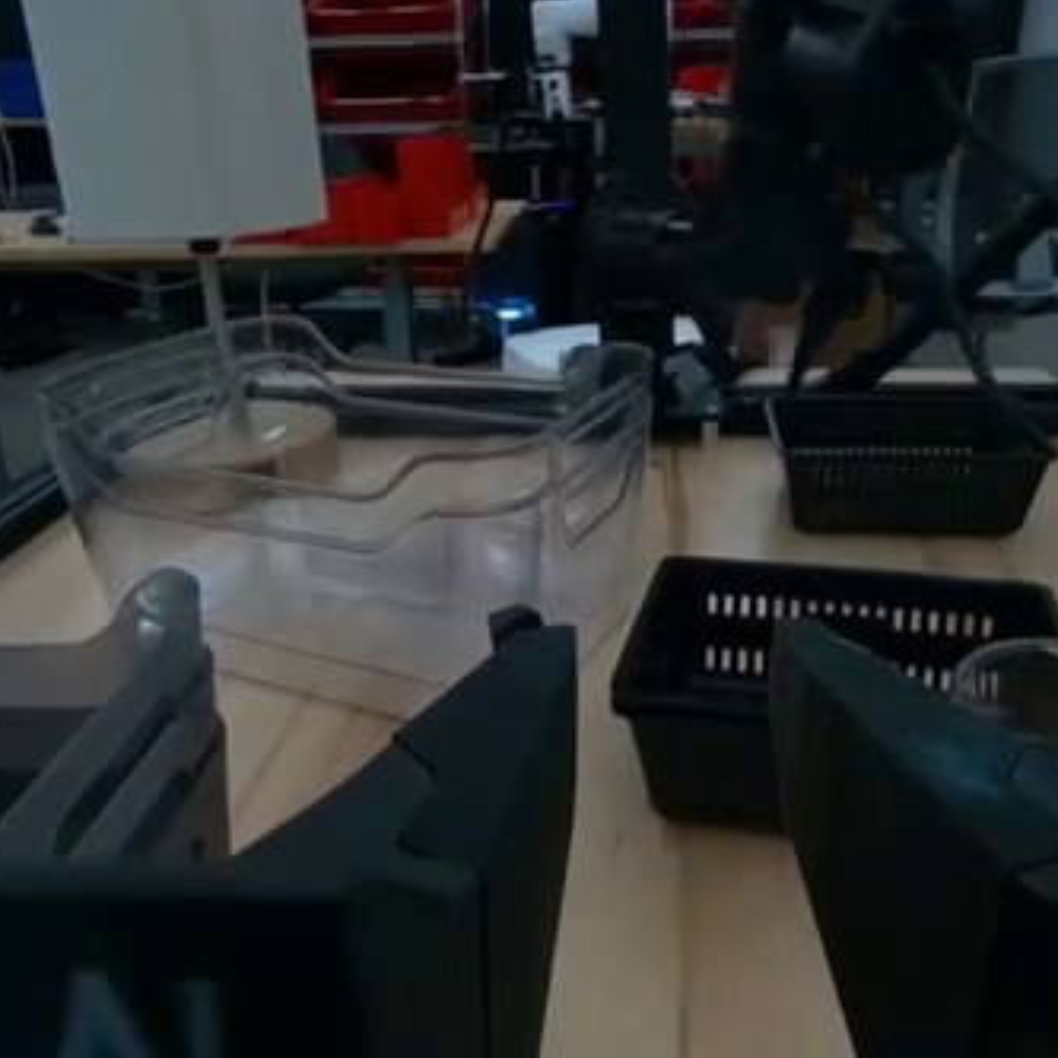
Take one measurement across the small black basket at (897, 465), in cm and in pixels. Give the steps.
Real size ≈ 14.8 cm
Edges: (782, 463), (1045, 468)
Apparent size = √((1045 − 782)² + (468 − 463)²) = 263 px
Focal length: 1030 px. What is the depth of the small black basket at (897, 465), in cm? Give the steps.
Distance from the camera = focal length × real size / apparent size = 1030 × 14.8 / 263 = 58.0 cm
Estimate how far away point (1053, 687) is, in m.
0.366
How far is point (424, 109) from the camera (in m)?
3.140
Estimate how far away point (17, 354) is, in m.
3.649
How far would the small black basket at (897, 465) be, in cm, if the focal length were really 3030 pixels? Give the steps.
Distance from the camera = focal length × real size / apparent size = 3030 × 14.8 / 263 = 170.5 cm
